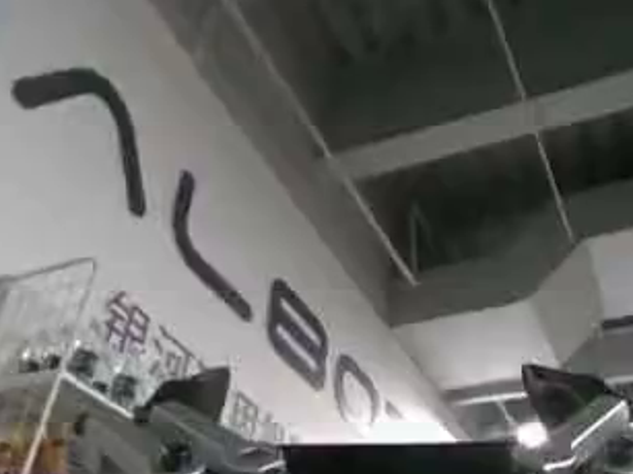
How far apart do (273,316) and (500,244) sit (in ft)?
2.82

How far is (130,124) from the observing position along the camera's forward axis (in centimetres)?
108.5

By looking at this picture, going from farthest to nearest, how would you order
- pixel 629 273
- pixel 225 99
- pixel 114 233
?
pixel 629 273, pixel 225 99, pixel 114 233

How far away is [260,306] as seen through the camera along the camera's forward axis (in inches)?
50.85

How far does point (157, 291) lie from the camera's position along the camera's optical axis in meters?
1.04

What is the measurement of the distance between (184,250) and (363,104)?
798mm

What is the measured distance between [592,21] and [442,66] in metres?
0.37

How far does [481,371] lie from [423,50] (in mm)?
958

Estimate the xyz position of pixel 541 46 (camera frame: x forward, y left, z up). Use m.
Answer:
(1.582, -0.542, 0.459)

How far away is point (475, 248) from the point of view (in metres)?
1.96

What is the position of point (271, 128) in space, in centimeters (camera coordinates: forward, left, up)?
(154.2, 10.4, 25.1)

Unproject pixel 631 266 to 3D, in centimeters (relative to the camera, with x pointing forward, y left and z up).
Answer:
(189.9, -90.2, -8.4)

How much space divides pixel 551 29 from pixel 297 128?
2.171 ft

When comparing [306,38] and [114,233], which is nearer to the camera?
[114,233]

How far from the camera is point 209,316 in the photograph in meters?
1.14

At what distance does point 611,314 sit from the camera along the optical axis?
2.07 metres

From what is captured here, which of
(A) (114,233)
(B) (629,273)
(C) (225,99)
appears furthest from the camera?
(B) (629,273)

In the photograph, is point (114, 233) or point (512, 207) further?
point (512, 207)

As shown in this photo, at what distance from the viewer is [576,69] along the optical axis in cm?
151.6

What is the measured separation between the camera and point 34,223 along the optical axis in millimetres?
860

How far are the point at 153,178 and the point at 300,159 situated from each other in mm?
593

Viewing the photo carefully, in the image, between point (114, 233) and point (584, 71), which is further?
point (584, 71)

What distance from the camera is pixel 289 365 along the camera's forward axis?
133.1 cm
